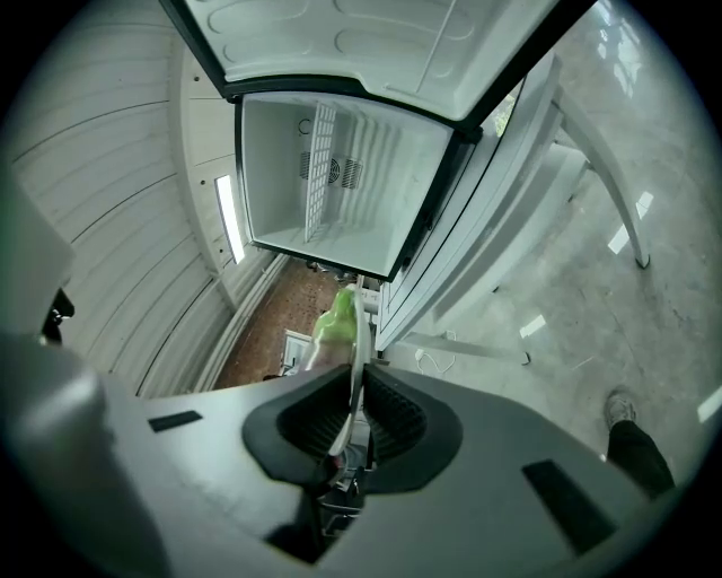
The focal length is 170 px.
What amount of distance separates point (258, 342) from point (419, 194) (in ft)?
11.034

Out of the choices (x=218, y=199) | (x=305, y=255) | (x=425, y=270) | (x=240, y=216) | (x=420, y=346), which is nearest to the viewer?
(x=425, y=270)

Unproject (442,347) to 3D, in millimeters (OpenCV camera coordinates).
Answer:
(309, 228, 584)

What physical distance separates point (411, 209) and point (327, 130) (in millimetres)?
292

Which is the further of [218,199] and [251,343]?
[251,343]

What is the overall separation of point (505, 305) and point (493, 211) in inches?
38.80

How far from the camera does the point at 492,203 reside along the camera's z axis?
200mm

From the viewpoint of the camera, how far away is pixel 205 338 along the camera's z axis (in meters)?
2.172

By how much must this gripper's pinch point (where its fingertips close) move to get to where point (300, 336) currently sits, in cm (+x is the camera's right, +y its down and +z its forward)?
(-71.2, 55.6, 184.0)

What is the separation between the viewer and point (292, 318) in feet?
10.645

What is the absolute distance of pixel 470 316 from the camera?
3.791 ft

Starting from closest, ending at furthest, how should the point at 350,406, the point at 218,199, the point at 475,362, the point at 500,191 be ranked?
the point at 350,406
the point at 500,191
the point at 475,362
the point at 218,199

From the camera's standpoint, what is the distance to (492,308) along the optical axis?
0.968 metres

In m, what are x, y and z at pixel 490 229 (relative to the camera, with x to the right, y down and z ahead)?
(0.215, -0.094, 0.236)

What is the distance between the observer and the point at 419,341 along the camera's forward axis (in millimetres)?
582

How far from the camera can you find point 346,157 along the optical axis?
1.485ft

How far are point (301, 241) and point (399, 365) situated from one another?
2.182 meters

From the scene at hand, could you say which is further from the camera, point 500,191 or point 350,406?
point 500,191

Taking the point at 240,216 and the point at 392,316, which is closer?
the point at 392,316

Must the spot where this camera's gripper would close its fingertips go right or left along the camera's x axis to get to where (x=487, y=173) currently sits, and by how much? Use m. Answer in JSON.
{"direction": "right", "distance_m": 0.207}

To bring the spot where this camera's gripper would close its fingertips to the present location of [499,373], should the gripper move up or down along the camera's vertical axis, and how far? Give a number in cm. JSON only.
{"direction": "down", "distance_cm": 45.0}

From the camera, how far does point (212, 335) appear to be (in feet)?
7.687

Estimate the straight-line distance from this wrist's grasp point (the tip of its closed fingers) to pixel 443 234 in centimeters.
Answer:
31.7

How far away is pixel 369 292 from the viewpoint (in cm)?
330.3

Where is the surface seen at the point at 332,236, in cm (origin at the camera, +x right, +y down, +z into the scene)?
(-9.3, -16.4, 54.5)

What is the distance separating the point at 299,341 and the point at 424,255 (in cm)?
193.1

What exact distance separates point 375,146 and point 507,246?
0.463m
